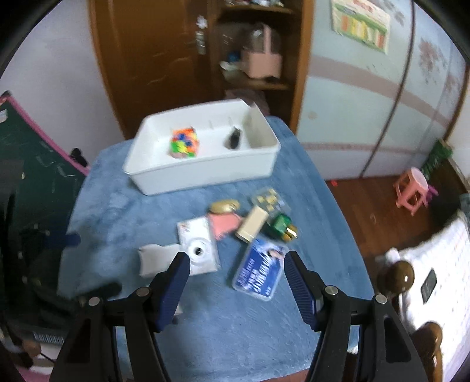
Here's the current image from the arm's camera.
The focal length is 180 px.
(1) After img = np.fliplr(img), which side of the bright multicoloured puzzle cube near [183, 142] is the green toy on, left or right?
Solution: Left
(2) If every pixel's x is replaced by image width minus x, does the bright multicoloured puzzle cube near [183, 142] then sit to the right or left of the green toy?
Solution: Right
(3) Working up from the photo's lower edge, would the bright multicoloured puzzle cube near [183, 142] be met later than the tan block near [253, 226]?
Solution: Yes
